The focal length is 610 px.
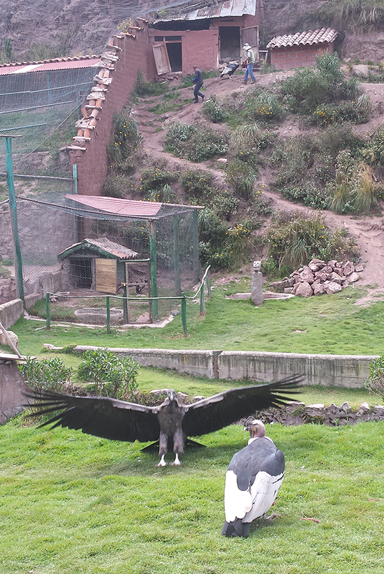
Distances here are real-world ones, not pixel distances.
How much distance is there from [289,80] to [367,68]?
3.69 meters

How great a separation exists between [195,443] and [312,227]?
463 inches

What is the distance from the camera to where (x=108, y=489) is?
614cm

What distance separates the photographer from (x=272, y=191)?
21156 millimetres

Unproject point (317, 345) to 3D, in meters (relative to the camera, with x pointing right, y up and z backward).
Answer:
(2.27, -1.06, -10.98)

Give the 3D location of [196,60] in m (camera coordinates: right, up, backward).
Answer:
(0.20, 10.31, -27.77)

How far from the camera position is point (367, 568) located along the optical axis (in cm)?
410

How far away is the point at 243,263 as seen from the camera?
18656 millimetres

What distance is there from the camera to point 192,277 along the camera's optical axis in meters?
16.9

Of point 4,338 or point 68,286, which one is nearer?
point 4,338

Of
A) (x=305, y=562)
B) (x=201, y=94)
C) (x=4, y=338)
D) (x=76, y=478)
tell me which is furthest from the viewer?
(x=201, y=94)

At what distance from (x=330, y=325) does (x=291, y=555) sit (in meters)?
8.55

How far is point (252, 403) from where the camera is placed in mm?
6602

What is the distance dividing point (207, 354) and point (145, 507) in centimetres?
466

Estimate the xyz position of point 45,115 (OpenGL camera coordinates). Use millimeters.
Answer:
(-4326, 5073, -18031)

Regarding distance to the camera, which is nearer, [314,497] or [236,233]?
[314,497]

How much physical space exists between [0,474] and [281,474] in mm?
3716

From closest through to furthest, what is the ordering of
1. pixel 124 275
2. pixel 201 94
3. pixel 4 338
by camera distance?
pixel 4 338, pixel 124 275, pixel 201 94

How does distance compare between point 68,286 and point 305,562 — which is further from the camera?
point 68,286

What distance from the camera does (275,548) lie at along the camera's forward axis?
4.42 m

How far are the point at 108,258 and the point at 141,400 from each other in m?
6.82

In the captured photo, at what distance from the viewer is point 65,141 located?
1911 centimetres

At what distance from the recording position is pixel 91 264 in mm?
15258
